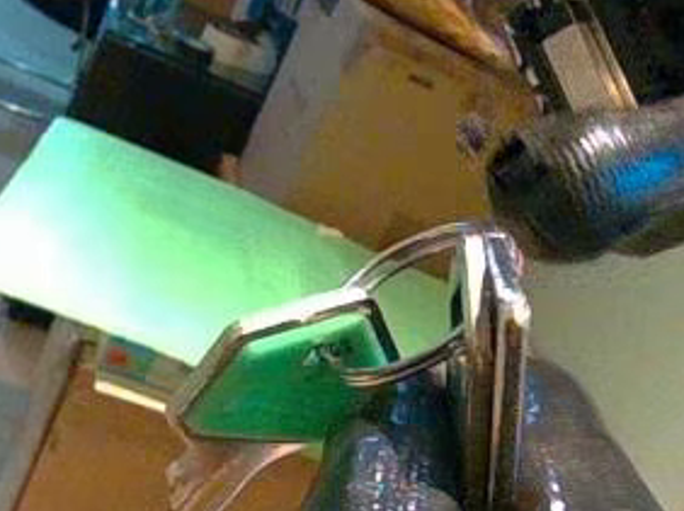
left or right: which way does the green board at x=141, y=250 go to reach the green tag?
right

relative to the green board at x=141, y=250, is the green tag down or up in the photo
down

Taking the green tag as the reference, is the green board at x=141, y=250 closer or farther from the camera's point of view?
farther

